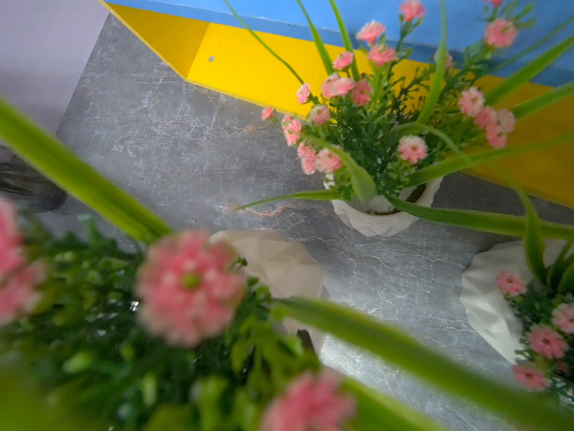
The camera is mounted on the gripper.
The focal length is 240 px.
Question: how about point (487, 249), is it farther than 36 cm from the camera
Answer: No.

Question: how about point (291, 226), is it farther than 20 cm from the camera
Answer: Yes.

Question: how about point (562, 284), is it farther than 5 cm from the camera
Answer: Yes.

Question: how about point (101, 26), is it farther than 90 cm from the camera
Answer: No.

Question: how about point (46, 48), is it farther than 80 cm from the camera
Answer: No.

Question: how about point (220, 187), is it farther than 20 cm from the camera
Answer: Yes.

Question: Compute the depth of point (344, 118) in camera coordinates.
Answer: 11.6 cm.

